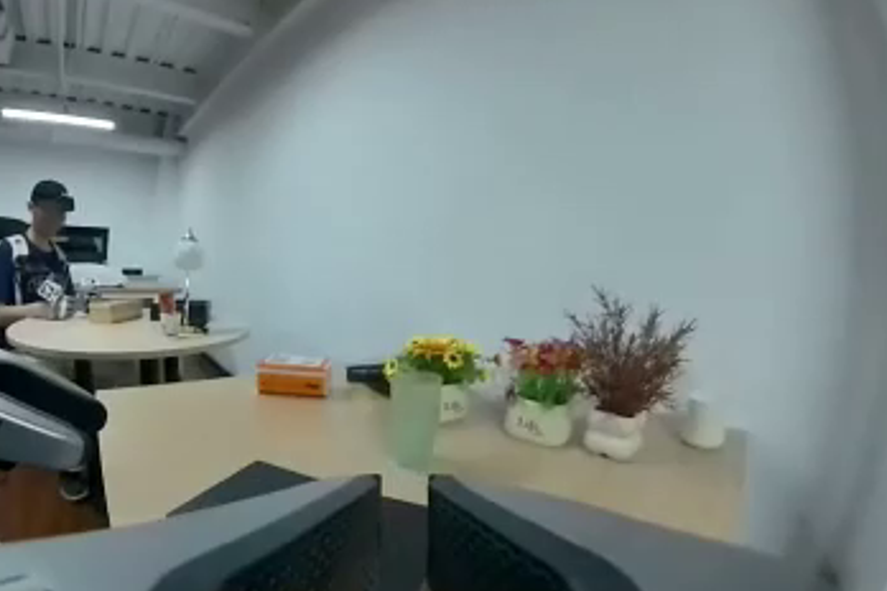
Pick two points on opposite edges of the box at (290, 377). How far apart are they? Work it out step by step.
Physical size ≈ 16.3 cm
Opposite edges: (258, 377), (330, 377)
Size in pixels = 330 − 258 = 72 px
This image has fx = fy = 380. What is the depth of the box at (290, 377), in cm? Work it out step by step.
Distance from the camera = focal length × physical size / size in pixels = 380 × 16.3 / 72 = 86.0 cm
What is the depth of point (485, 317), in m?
1.22
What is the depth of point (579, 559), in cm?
6.0
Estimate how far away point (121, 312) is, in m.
1.42
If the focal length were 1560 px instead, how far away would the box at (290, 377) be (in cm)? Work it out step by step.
Distance from the camera = focal length × physical size / size in pixels = 1560 × 16.3 / 72 = 353.2 cm
